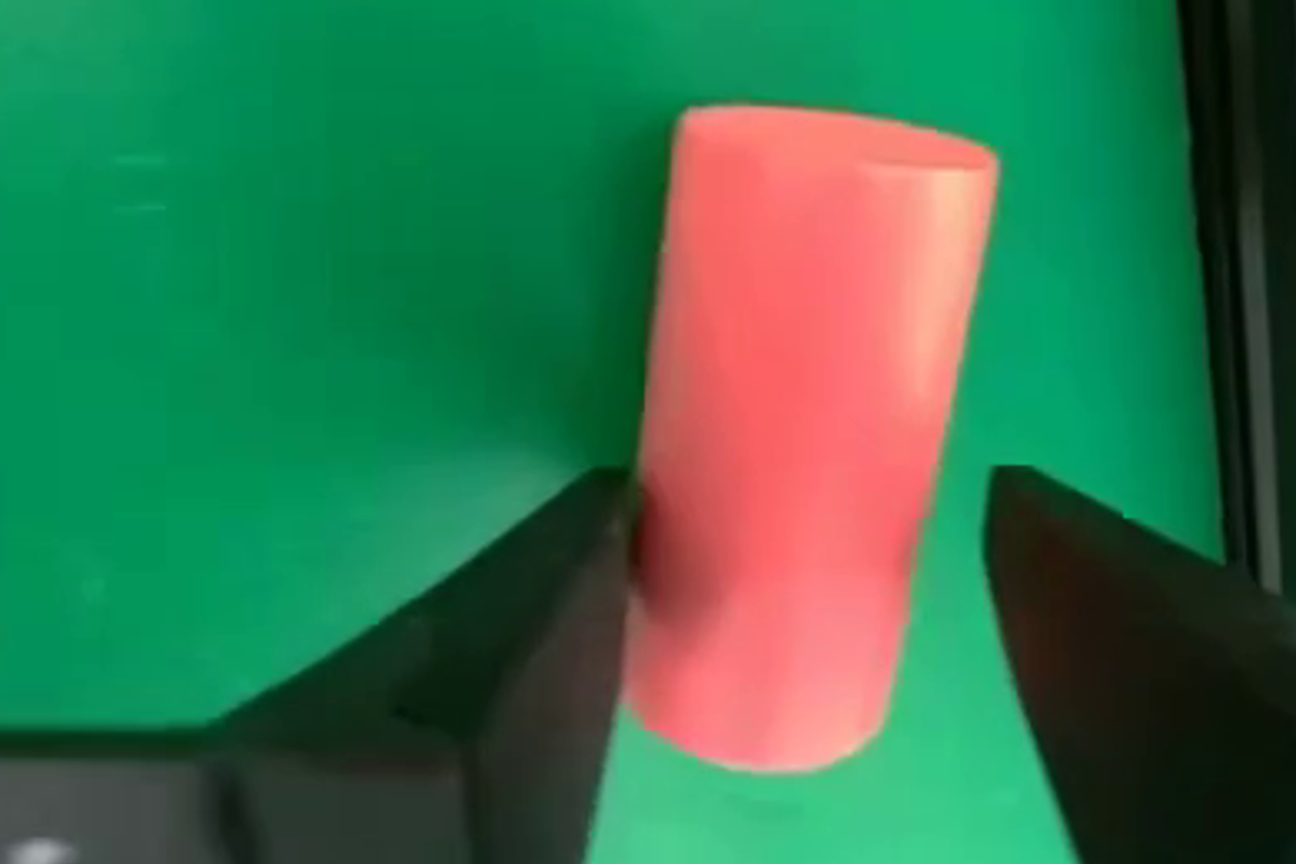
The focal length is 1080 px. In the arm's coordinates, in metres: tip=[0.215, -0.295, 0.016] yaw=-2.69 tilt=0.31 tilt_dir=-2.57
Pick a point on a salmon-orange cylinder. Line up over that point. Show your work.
Salmon-orange cylinder: at (799, 427)
Where the gripper would land: (811, 510)
Gap right in the image ≈ -0.006 m
Gap up in the image ≈ 0.014 m
Image right, in the arm's axes = (cos(yaw), sin(yaw)) = (cos(-2.69), sin(-2.69)) = (-0.900, -0.436)
Image up, in the arm's axes = (-sin(yaw), cos(yaw)) = (0.436, -0.900)
Move = gap right × image right + gap up × image up = -0.006 × (-0.900, -0.436) + 0.014 × (0.436, -0.900) = (0.012, -0.010) m
Target = tip + move = (0.215, -0.295) + (0.012, -0.010) = (0.227, -0.305) m
Length of the move = √(0.012² + (-0.010)²) = 0.016 m
Lined up to begin with (within 0.02 m)? 0.016 < 0.02, so yes
